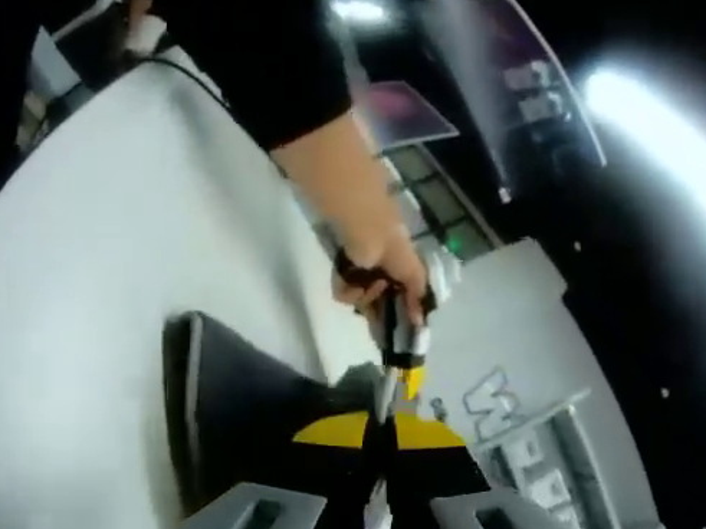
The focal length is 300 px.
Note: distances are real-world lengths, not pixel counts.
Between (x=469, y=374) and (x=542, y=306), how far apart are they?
3.288 feet

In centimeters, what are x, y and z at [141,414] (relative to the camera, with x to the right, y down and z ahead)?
(-8.8, 6.0, 9.1)

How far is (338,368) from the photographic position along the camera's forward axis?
0.443m

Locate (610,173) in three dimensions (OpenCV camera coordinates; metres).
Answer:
(2.076, -0.777, 1.744)

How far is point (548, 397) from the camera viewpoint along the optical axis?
2.165m

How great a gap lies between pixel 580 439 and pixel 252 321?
235.5cm

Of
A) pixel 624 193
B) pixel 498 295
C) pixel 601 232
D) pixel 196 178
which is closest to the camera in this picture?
pixel 196 178

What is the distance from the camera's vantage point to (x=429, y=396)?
250.7cm

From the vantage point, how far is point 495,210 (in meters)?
3.787

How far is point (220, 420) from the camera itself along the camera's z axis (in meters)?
0.132

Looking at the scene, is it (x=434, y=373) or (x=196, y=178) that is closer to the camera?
(x=196, y=178)

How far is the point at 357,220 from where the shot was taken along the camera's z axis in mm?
304

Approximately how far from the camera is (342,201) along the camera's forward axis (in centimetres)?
29.1

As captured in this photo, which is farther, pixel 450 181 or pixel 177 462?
pixel 450 181

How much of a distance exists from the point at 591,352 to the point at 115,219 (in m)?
3.339

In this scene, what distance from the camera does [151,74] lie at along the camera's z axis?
7.05 inches

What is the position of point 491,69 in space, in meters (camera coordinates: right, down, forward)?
(0.321, -0.473, 0.567)

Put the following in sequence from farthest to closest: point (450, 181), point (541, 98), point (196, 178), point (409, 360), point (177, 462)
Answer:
point (450, 181) > point (541, 98) > point (409, 360) > point (196, 178) > point (177, 462)

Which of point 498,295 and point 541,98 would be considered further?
point 498,295

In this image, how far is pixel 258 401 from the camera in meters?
0.176

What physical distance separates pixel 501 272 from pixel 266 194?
2899mm

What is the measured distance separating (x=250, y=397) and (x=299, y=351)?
150 mm

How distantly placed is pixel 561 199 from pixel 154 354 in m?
3.317
